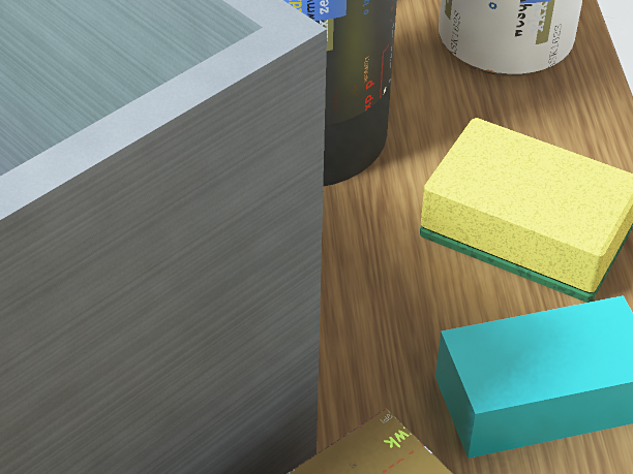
camera to the sponge at pixel <531, 209> distance pls
Report lengths in cm. Round it. Just the number. Answer: 61
camera to the surface at <420, 18> distance pls
Report lengths in cm. Round it. Just the number. Answer: 76
camera to the block at pixel <547, 376> distance pls
Report lengths in cm. Round it. Just the number. Answer: 55
camera to the surface at <611, 325> distance pls
Report lengths in cm. Round it. Just the number. Answer: 57
